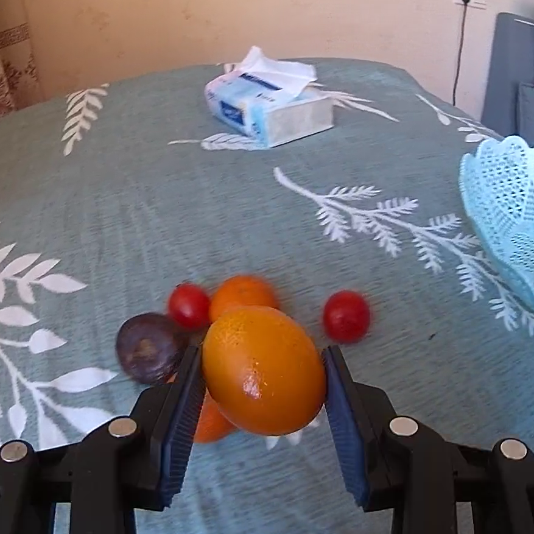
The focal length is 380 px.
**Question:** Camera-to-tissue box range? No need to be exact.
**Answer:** Around 0.36 metres.

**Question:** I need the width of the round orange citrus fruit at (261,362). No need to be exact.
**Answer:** My estimate is 0.04 metres.

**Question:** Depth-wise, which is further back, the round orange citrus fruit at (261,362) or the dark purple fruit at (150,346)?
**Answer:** I think the dark purple fruit.

